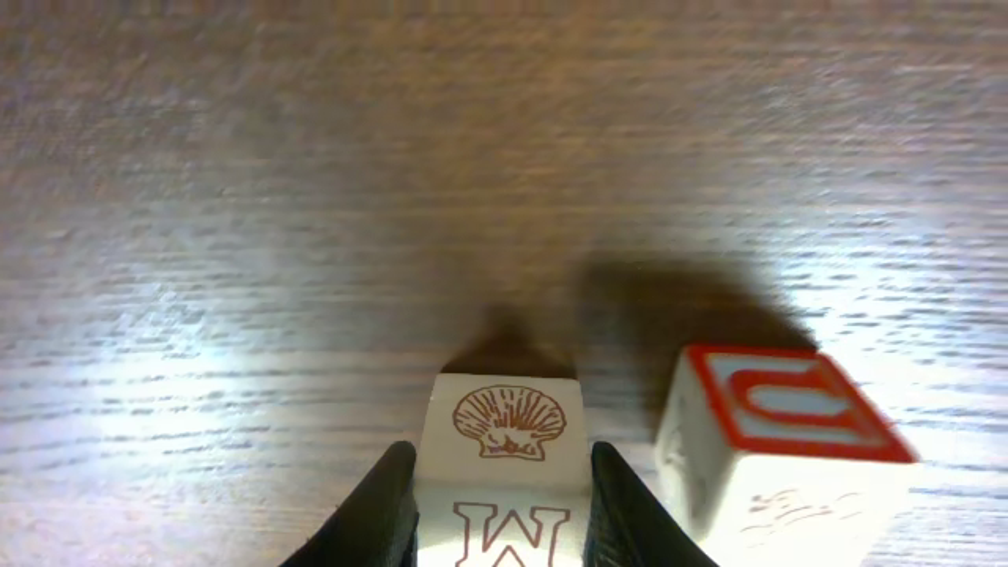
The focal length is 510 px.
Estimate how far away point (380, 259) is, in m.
0.10
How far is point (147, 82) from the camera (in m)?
0.08
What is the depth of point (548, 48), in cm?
8.0
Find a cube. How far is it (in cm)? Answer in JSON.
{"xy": [785, 462], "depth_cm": 7.8}
